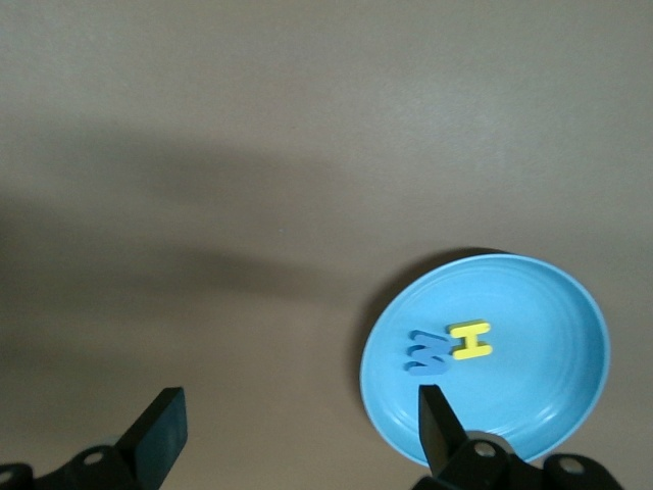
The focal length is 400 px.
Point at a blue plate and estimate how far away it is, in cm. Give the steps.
Position in the image: (529, 392)
Edges: (362, 364), (608, 352)
Span in the image = √((608 - 362)² + (364 - 352)²) = 246 px
Real span ≈ 19.4 cm
Distance = focal length × real span / span in the image = 400 × 19.4 / 246 = 31.5 cm
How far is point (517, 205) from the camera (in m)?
0.30
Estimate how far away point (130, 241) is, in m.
0.30
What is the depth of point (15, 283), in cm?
31.1
